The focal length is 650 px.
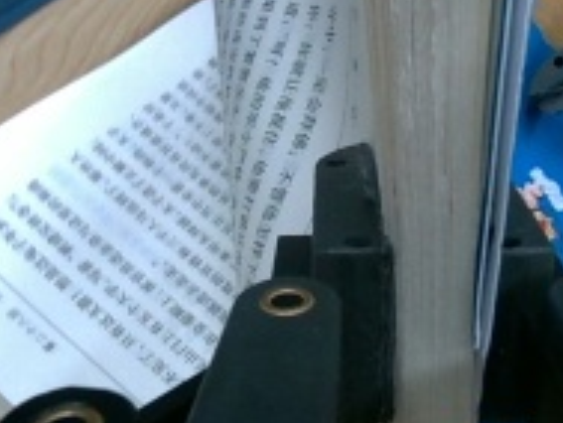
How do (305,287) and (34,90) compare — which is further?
(34,90)

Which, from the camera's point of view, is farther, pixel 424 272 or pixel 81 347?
pixel 81 347

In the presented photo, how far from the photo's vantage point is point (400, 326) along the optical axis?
0.272ft

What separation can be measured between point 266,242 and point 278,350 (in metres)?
0.096

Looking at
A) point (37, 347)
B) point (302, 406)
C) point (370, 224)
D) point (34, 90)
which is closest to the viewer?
point (302, 406)

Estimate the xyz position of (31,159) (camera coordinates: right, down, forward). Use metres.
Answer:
(-0.067, -0.014, 0.185)

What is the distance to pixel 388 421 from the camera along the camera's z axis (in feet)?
0.285

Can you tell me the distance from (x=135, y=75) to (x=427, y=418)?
15.1cm

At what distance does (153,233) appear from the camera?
18.2 cm

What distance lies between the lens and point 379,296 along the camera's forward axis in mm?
83

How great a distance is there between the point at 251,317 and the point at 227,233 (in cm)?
11.1

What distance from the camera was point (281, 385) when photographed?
0.209ft

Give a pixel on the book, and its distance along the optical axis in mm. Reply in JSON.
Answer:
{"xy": [96, 230], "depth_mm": 179}

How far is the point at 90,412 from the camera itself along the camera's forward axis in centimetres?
6.5

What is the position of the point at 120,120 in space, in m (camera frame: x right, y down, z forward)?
(-0.046, -0.027, 0.196)

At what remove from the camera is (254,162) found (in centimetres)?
16.7

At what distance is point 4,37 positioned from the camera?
0.719 ft
